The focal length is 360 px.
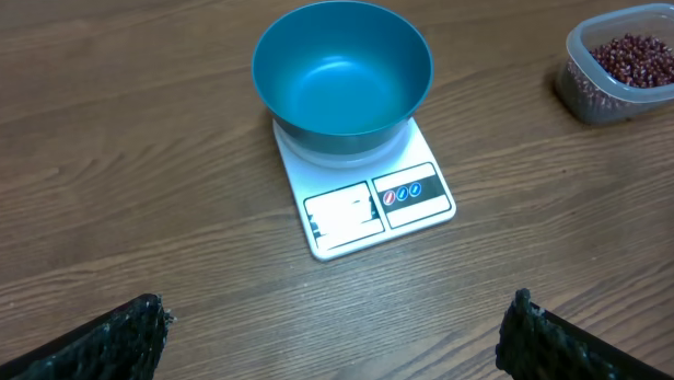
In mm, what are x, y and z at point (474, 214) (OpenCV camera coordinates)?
(144, 25, 371)

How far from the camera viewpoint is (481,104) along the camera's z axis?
436 millimetres

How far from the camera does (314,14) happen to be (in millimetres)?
365

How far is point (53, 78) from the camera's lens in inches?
17.82

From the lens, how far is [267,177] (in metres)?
0.389

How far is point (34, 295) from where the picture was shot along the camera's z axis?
33.1 cm

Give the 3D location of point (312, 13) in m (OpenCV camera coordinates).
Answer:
(-0.025, -0.181, 0.363)

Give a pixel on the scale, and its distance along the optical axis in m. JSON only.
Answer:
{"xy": [365, 206], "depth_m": 0.354}

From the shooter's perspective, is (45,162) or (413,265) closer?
(413,265)

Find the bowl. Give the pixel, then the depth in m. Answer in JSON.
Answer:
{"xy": [340, 73], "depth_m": 0.398}

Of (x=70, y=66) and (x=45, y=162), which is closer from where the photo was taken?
(x=45, y=162)

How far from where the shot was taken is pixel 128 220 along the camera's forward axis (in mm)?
365

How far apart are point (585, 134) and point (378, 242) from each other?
291 millimetres

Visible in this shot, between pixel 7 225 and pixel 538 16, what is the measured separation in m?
0.709

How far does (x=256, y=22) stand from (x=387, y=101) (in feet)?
0.821

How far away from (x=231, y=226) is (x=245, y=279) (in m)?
0.058

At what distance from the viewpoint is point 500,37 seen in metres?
0.490

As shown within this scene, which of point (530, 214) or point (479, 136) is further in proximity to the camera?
point (479, 136)

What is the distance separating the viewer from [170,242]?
0.355 metres
